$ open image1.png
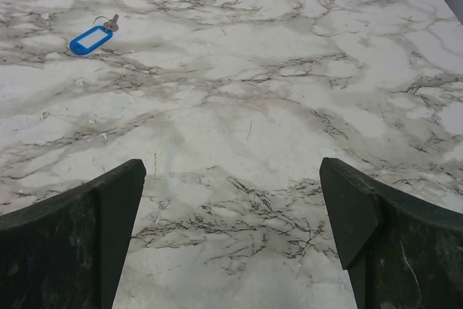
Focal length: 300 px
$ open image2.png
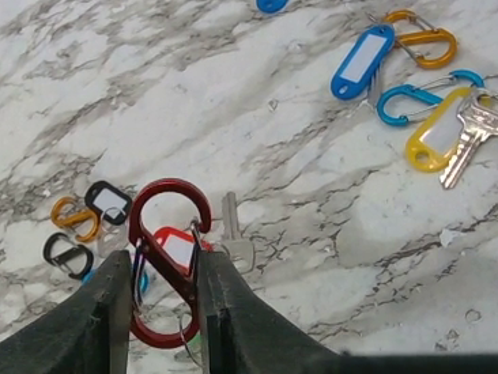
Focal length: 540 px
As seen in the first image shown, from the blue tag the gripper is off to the right.
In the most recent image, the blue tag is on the right.
